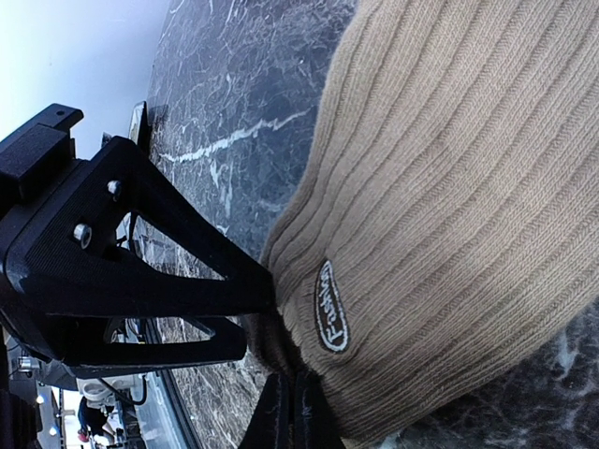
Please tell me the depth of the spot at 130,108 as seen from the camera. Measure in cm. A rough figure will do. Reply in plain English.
It's 57 centimetres away.

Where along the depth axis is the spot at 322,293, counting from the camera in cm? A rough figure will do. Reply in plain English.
It's about 9 centimetres away.

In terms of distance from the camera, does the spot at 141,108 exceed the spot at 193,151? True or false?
True

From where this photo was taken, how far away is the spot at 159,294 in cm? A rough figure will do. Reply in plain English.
I'd say 9 centimetres.

